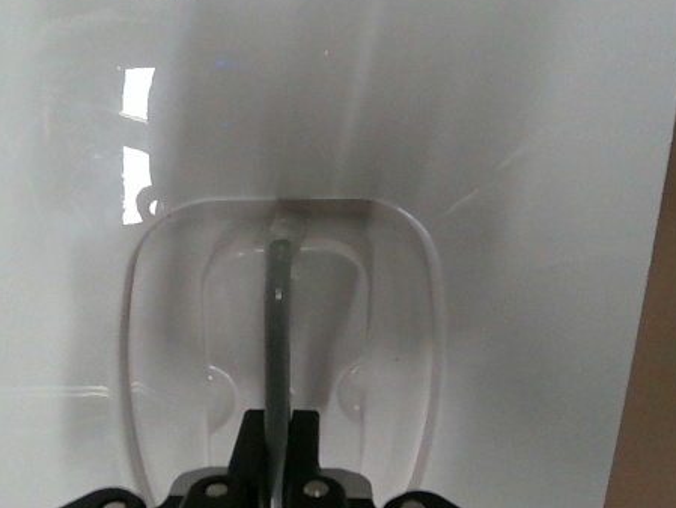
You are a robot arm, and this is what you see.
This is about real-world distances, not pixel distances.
Prompt: how far away is the point at (x=348, y=160) from the point at (x=368, y=394)
Response: I get 8.6cm.

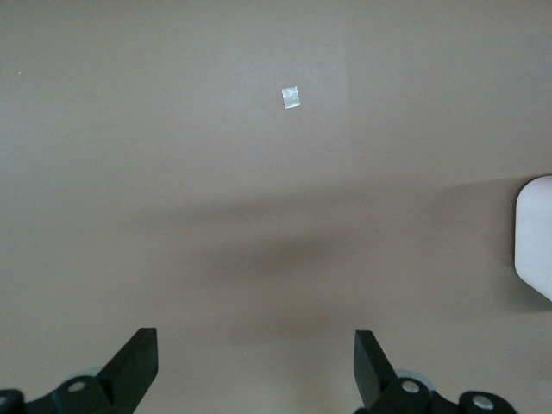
Prompt: how far away is the point at (x=256, y=362) from the point at (x=429, y=246)
Response: I get 36.6cm.

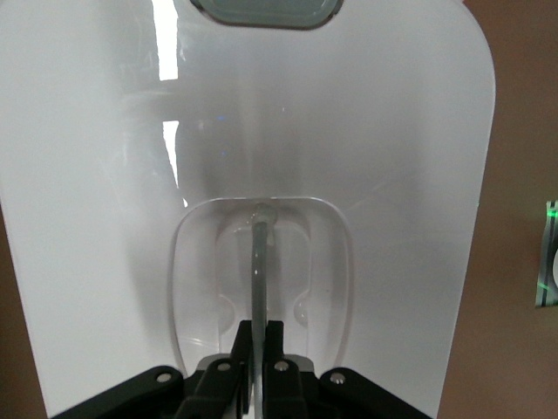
Prompt: how far away is the point at (x=445, y=156) from the point at (x=166, y=152)
Response: I get 16.5cm.

